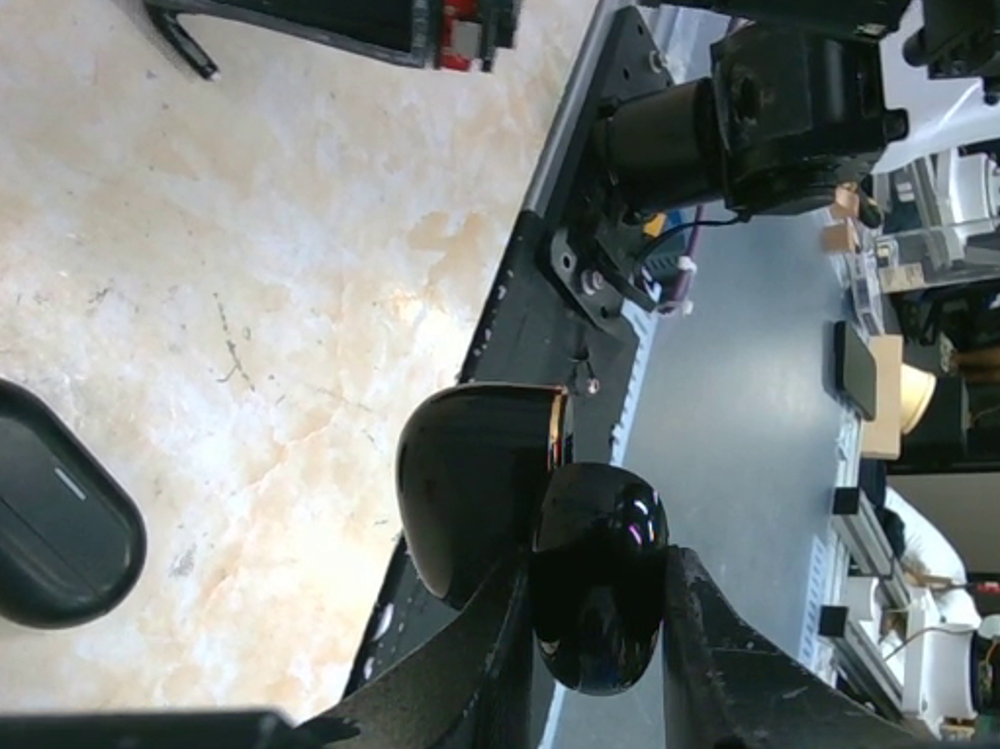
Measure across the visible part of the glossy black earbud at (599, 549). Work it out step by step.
Real size: about 3.7 cm
Opposite edges: (586, 693), (607, 465)
Size in pixels = sqrt((607 - 586)^2 + (693 - 465)^2) = 229 px
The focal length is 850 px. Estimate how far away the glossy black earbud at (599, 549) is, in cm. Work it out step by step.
Distance from the camera = focal length * real size / size in pixels = 850 * 3.7 / 229 = 13.7 cm
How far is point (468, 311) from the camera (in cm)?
36.7
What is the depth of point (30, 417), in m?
0.19
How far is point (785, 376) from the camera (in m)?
0.73
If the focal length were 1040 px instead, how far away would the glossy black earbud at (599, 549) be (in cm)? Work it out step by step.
Distance from the camera = focal length * real size / size in pixels = 1040 * 3.7 / 229 = 16.8 cm
